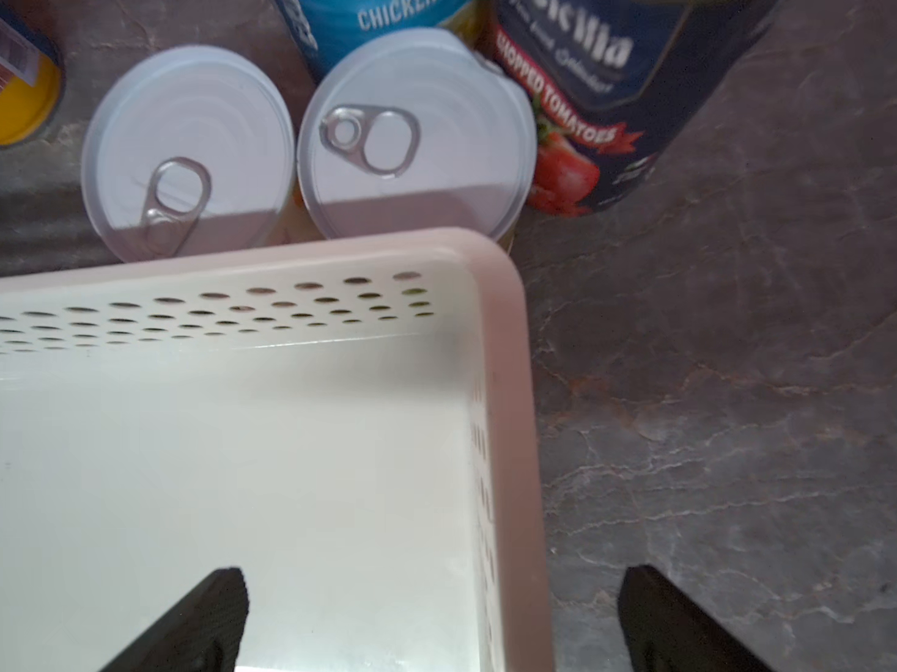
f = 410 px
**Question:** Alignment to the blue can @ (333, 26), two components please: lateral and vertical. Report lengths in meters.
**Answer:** left: 0.032 m, then up: 0.118 m

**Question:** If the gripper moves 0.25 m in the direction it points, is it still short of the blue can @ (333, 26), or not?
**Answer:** no

